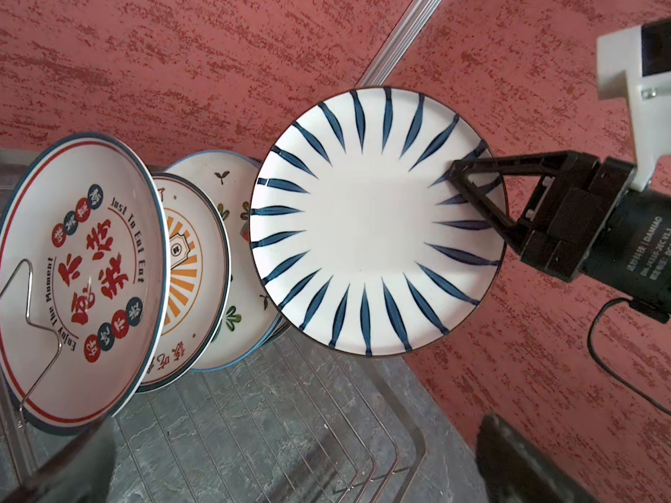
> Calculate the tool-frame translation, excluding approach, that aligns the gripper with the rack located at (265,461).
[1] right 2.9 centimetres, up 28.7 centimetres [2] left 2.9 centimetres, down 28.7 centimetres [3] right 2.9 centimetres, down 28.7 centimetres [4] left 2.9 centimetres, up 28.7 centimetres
[2] left 2.9 centimetres, down 28.7 centimetres
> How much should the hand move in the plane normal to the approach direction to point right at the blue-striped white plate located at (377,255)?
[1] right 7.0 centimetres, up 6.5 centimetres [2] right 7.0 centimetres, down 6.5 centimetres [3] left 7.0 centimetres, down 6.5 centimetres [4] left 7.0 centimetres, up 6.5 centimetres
[2] right 7.0 centimetres, down 6.5 centimetres
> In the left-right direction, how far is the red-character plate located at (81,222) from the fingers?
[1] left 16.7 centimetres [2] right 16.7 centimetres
[1] left 16.7 centimetres
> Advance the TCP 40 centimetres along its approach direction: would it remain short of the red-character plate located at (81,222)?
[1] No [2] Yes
[1] No
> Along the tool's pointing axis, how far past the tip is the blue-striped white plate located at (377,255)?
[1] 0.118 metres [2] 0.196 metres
[2] 0.196 metres
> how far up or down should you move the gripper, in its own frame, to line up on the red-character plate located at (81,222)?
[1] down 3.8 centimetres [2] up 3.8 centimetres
[1] down 3.8 centimetres
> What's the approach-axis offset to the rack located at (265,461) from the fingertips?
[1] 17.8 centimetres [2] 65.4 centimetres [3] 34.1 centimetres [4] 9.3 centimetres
[1] 17.8 centimetres
